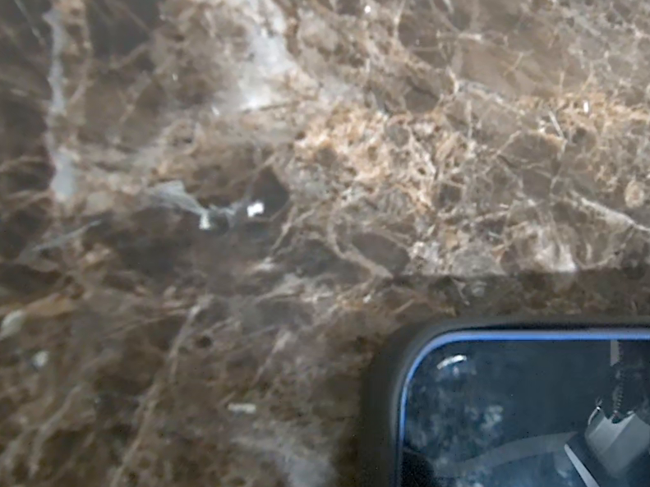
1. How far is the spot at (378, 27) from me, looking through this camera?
Its depth is about 11.6 cm.
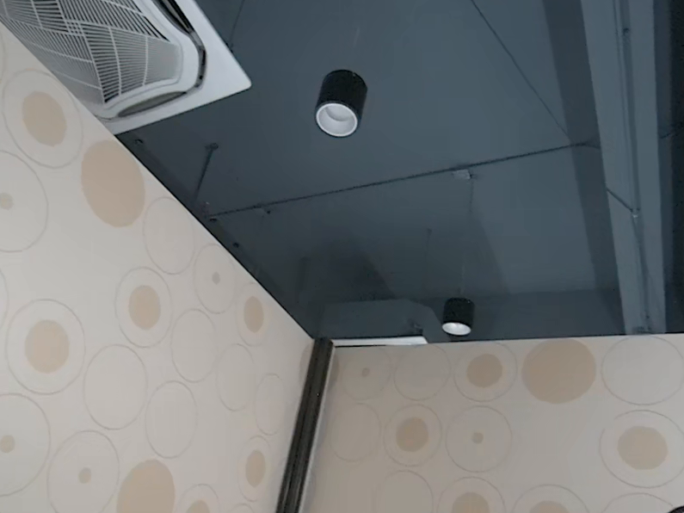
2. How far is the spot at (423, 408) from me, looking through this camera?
Its depth is about 98.7 cm.
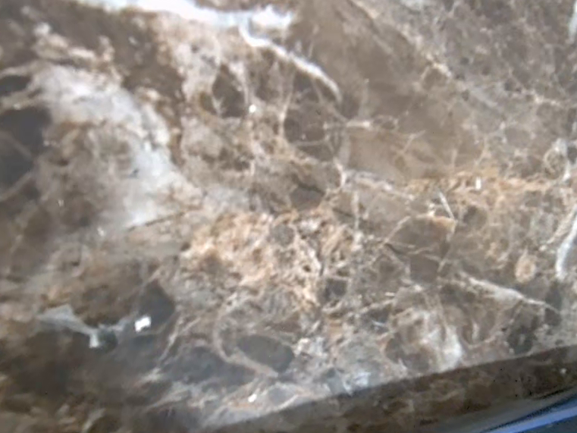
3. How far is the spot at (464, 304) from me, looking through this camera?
Its depth is about 13.7 cm.
